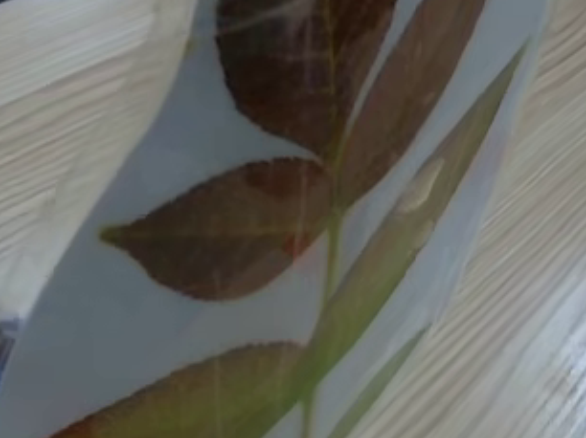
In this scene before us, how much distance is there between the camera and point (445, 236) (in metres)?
0.123

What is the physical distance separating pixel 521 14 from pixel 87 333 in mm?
66

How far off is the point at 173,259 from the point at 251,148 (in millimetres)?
12

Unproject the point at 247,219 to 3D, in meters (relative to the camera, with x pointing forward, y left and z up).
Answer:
(0.074, 0.004, 0.000)

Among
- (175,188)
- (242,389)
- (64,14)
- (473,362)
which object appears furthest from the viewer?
(64,14)

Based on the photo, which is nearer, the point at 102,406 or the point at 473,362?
the point at 102,406

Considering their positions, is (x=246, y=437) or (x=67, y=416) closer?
(x=67, y=416)

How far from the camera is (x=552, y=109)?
0.395 m

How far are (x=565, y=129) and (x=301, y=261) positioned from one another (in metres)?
0.332

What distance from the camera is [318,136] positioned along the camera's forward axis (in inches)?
2.98

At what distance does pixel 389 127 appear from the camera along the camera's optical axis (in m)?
0.085

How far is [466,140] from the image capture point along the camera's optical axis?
10.6 centimetres

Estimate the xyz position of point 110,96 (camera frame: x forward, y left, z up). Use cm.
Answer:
(36.0, 8.5, 5.6)

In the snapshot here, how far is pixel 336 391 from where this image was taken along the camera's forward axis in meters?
0.120

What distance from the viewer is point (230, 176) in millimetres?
69

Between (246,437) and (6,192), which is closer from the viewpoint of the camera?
(246,437)

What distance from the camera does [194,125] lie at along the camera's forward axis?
0.210 ft

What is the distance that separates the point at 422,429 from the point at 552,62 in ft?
0.866

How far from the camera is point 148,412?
0.078 m

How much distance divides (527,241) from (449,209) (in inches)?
8.55

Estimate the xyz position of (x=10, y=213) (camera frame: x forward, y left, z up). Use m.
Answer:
(0.298, 0.111, 0.002)

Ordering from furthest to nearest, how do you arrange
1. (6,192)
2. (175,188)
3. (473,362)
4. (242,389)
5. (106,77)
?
(106,77) → (6,192) → (473,362) → (242,389) → (175,188)
